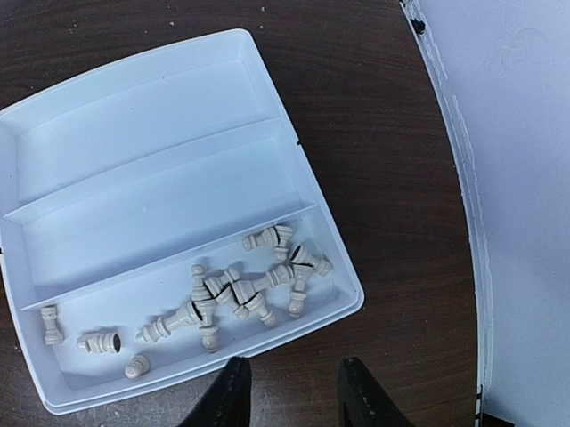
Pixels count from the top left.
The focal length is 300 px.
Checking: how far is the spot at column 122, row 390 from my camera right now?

I'd say 0.165 metres.

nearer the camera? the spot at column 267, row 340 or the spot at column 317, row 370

It's the spot at column 267, row 340.

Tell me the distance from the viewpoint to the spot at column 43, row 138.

It's 0.225 metres away.

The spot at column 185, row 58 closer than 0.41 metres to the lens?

yes

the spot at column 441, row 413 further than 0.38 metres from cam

no

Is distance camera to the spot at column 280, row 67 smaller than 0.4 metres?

yes

